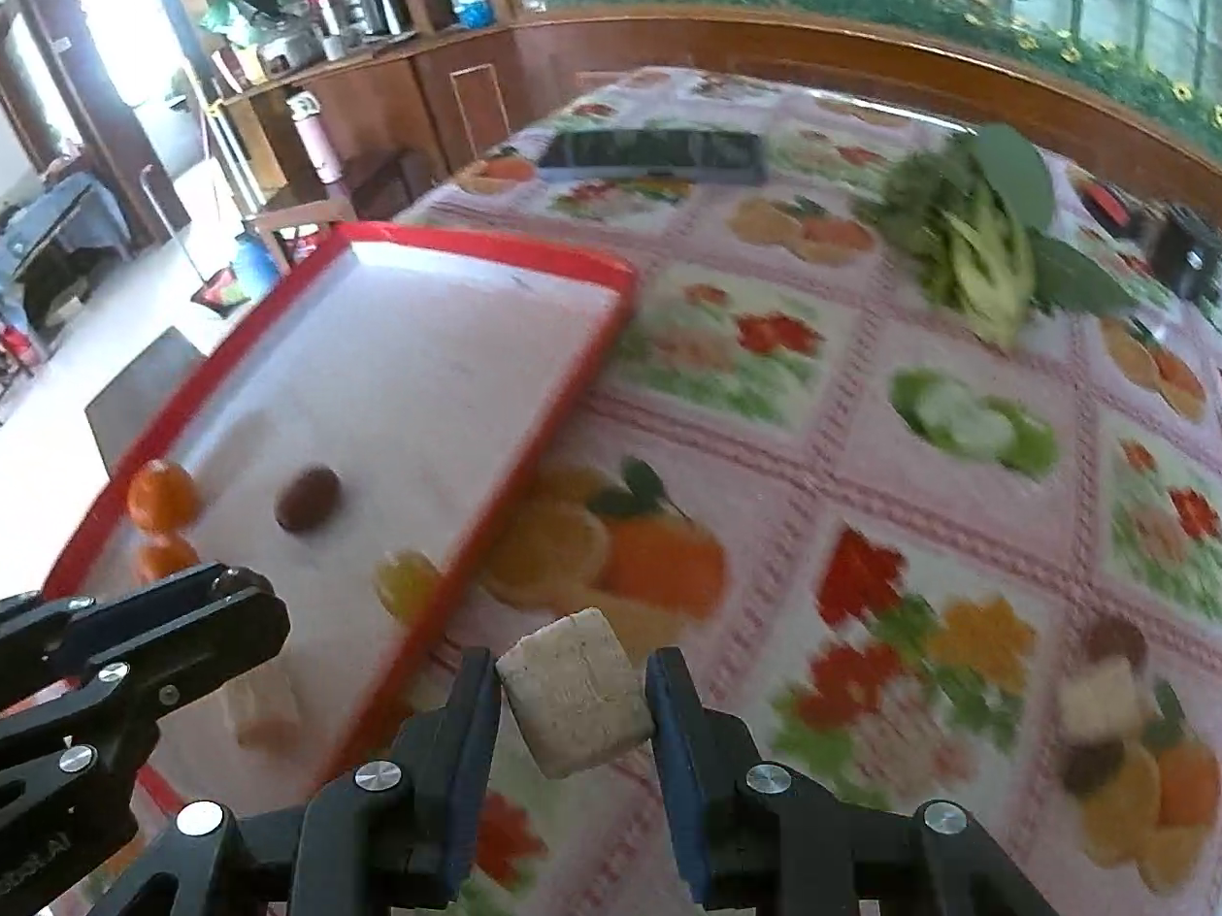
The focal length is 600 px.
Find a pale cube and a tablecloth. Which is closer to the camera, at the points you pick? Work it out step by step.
Pale cube: at (576, 704), depth ≈ 10.3 cm
Tablecloth: at (910, 467), depth ≈ 20.9 cm
Compare the depths: 10.3 < 20.9
Closer: pale cube
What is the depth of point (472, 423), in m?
0.255
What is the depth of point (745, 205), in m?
0.332
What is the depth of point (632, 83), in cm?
48.8
